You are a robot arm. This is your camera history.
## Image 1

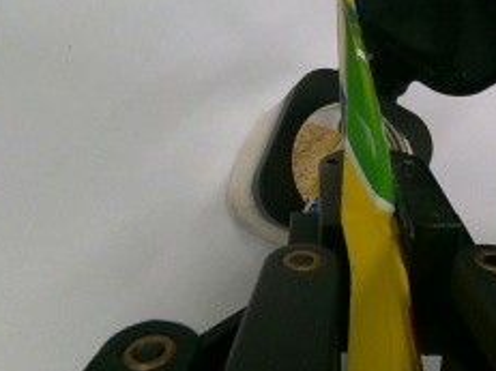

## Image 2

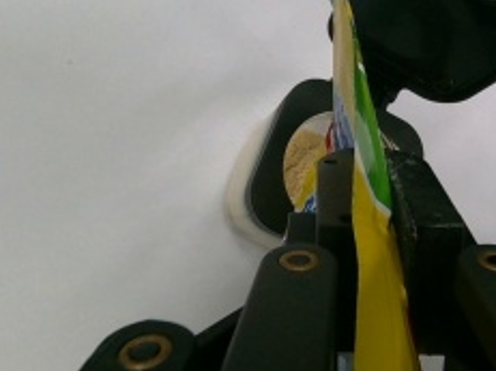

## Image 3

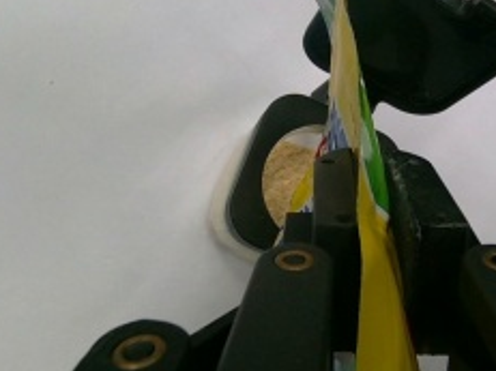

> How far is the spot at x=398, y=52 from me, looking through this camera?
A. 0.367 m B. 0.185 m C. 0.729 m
B
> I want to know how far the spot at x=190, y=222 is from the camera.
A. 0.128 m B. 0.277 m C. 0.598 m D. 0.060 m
B
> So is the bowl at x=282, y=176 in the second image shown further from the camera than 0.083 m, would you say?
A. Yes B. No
A
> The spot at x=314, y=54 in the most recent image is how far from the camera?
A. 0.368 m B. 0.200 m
B
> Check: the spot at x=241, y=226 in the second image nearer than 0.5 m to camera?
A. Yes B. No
A
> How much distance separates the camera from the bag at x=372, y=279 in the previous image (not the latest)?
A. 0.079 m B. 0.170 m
A
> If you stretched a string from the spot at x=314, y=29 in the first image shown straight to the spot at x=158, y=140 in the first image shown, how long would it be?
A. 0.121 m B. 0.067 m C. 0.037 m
A
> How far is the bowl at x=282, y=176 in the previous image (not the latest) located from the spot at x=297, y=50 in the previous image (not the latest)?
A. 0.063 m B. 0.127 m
B
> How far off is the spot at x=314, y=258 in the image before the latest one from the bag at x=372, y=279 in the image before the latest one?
0.012 m
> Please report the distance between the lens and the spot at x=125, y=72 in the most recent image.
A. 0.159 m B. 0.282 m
B
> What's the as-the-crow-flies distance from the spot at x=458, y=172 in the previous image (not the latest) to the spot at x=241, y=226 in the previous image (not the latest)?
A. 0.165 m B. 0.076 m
A
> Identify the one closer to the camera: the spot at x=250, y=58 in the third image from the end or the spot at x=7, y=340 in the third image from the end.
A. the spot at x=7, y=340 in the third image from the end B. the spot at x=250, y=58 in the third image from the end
A
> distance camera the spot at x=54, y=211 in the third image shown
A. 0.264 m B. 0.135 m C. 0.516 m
A
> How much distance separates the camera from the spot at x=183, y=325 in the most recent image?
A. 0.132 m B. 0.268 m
B
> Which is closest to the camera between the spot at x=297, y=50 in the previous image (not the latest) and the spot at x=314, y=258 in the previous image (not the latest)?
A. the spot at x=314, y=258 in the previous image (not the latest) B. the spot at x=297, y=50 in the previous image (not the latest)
A
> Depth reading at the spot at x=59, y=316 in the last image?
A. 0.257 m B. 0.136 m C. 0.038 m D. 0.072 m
A
